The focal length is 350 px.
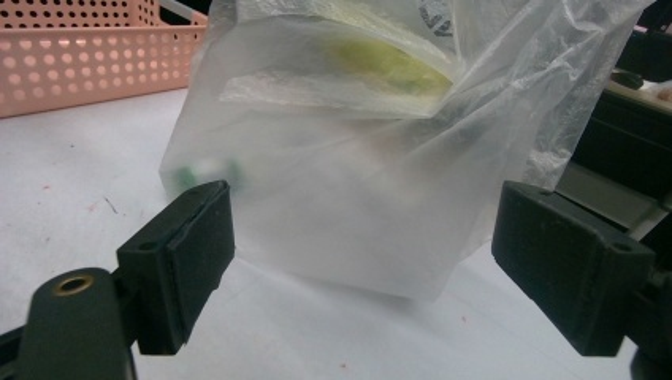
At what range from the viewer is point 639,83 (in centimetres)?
102.0

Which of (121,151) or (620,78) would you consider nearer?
(121,151)

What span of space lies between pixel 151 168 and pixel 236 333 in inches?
7.39

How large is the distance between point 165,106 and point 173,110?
0.01 metres

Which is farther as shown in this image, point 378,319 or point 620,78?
point 620,78

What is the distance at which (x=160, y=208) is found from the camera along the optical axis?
0.929ft

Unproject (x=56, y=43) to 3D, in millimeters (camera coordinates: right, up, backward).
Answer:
(-265, 139, -324)

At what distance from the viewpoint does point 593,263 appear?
2.67 inches

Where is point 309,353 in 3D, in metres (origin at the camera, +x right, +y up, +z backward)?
(-0.016, -0.103, -0.215)

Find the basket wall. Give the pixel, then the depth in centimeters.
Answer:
(86,54), 34.9 centimeters

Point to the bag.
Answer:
(357, 159)

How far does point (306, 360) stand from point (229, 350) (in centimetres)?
4.7

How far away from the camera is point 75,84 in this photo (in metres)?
0.36

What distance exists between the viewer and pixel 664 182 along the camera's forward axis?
1306 mm

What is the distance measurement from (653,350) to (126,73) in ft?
1.55

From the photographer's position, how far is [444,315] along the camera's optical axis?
262 mm

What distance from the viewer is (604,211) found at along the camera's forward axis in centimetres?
145.5

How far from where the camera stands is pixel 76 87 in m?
0.36

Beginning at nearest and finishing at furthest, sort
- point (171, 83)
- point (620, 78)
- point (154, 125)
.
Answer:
point (154, 125)
point (171, 83)
point (620, 78)
